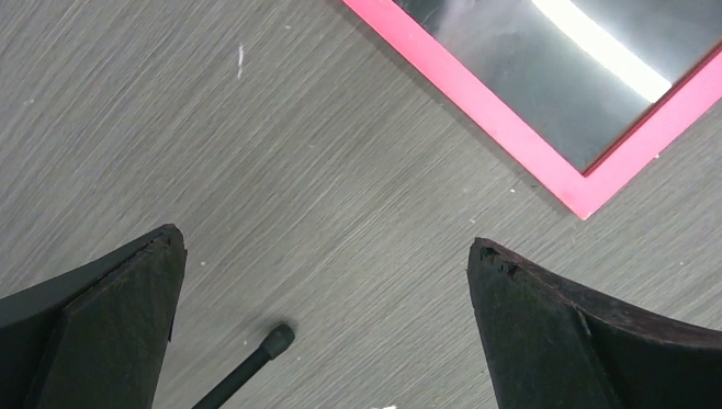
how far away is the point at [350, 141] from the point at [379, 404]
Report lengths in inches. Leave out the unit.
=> 8.3
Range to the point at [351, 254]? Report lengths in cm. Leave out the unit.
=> 35.9
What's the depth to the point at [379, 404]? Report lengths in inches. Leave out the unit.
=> 15.1
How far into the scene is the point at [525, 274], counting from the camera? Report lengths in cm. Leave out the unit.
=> 10.9
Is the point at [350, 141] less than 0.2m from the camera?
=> No.
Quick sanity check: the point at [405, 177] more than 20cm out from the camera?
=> Yes.
